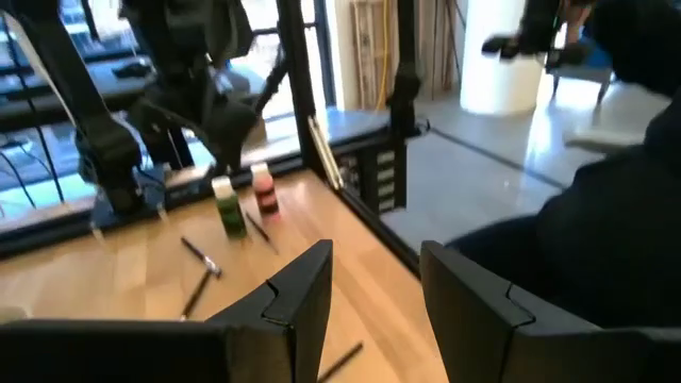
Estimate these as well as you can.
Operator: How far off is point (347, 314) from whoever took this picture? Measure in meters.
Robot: Somewhere near 0.41 meters.
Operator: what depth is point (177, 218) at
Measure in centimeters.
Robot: Depth: 63 centimeters.
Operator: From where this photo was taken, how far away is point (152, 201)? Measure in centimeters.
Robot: I'd estimate 64 centimeters.
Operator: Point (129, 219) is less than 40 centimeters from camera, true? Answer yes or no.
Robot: No.
